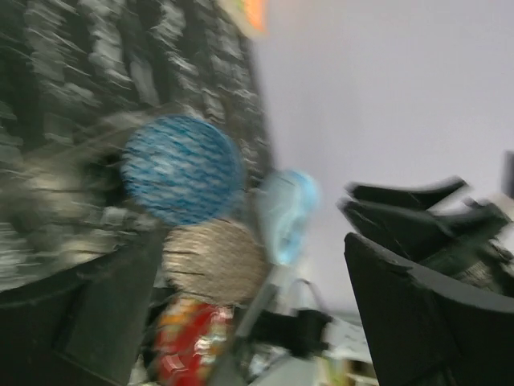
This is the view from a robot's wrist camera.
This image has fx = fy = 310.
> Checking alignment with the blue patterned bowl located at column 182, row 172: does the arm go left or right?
left
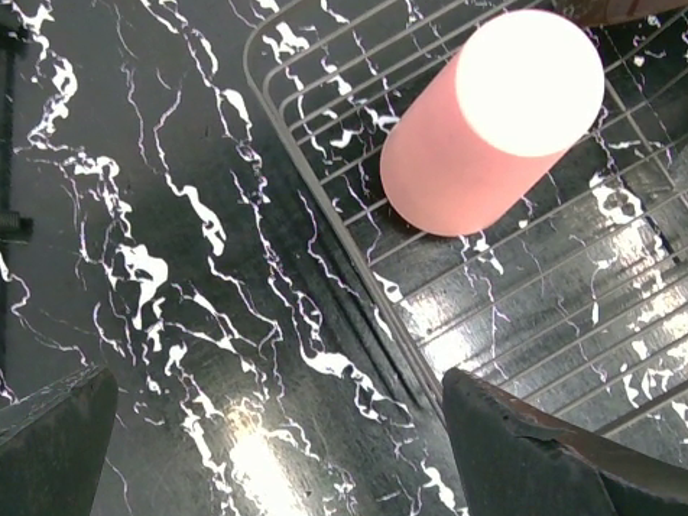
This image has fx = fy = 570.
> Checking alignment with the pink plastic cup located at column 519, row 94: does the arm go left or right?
right
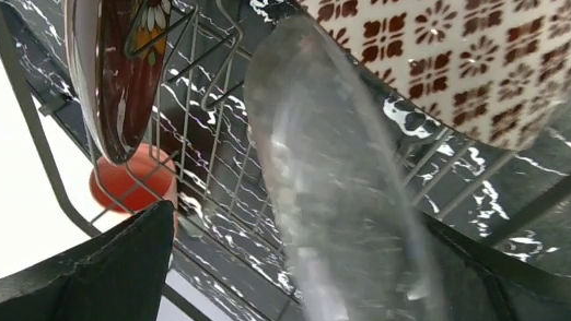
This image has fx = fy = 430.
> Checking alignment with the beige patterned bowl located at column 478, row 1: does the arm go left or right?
right
